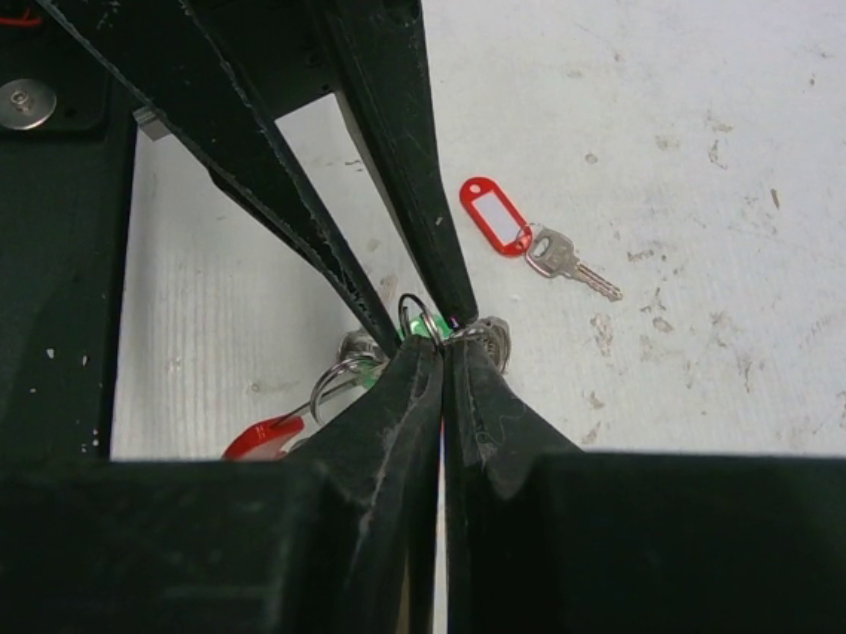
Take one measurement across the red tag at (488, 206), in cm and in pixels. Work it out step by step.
True span ≈ 4.9 cm
Edge pixels: (468, 180), (523, 252)
Span in pixels = √((523 - 468)² + (252 - 180)²) = 91 px
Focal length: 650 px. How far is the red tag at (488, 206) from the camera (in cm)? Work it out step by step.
Depth = focal length × true span / span in pixels = 650 × 4.9 / 91 = 35.0 cm
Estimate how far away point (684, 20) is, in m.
0.412
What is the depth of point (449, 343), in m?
0.143
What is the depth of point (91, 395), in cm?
27.8
